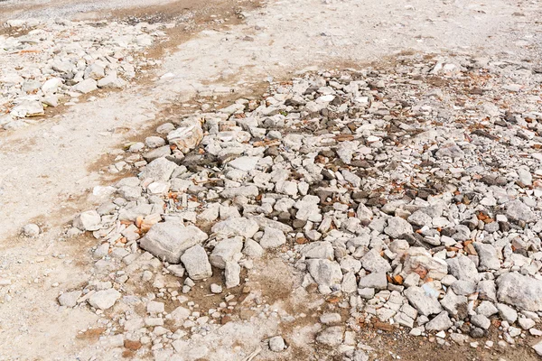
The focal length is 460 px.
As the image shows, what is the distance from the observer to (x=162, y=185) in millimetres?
5355

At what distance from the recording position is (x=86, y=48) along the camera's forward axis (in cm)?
934

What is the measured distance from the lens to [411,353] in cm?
347

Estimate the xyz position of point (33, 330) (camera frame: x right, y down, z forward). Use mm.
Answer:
(-1903, 1207, 3713)

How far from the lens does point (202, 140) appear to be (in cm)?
638

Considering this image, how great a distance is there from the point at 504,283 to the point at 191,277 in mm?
2683

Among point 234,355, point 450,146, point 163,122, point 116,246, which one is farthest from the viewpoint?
point 163,122

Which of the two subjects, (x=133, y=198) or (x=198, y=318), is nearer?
(x=198, y=318)

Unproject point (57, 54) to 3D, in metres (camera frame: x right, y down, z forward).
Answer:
(-4.16, -2.46, 9.02)

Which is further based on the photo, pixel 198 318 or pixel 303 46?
pixel 303 46

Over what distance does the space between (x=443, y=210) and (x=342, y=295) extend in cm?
156

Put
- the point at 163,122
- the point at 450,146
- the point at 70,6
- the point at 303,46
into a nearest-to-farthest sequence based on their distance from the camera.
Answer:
the point at 450,146
the point at 163,122
the point at 303,46
the point at 70,6

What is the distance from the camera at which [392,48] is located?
934cm

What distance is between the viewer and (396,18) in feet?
35.9

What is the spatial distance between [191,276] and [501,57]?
24.4ft

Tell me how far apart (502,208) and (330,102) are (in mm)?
3256

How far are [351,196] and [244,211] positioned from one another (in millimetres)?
1213

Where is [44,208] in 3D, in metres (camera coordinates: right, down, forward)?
(-2.51, 0.31, 5.13)

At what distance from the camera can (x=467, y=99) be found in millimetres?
7082

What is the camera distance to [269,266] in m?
4.28

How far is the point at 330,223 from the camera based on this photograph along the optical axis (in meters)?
4.69

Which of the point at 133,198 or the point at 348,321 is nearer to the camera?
the point at 348,321

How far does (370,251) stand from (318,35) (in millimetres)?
6977
